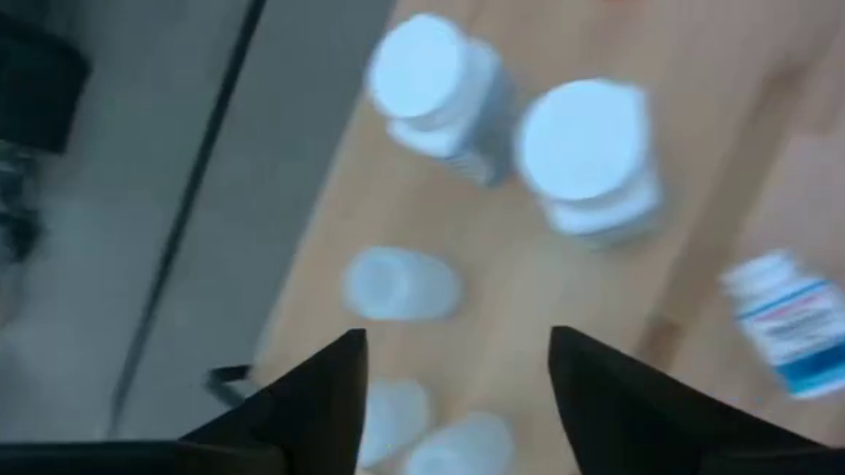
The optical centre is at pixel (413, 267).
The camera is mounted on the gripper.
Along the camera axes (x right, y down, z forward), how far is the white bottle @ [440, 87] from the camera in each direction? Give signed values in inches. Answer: (0.4, -2.5, 6.7)
